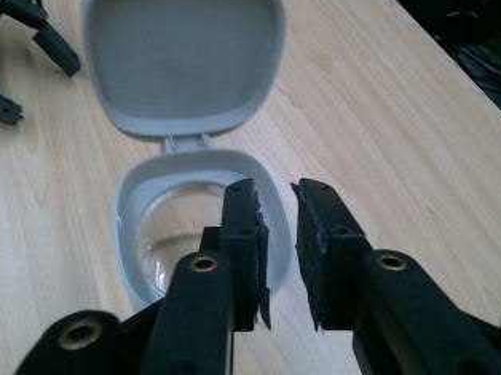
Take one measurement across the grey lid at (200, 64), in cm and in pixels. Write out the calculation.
Real span ≈ 8.0 cm
Edges: (88, 64), (276, 64)
Span in pixels = 276 - 88 = 188 px
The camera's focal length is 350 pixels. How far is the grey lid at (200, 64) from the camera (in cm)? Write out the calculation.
Depth = focal length × real span / span in pixels = 350 × 8.0 / 188 = 14.9 cm
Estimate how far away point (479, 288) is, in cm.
27.9
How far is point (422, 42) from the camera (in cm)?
44.3
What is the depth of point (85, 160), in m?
0.267
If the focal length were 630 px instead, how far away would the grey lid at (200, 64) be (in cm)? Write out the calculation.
Depth = focal length × real span / span in pixels = 630 × 8.0 / 188 = 26.8 cm
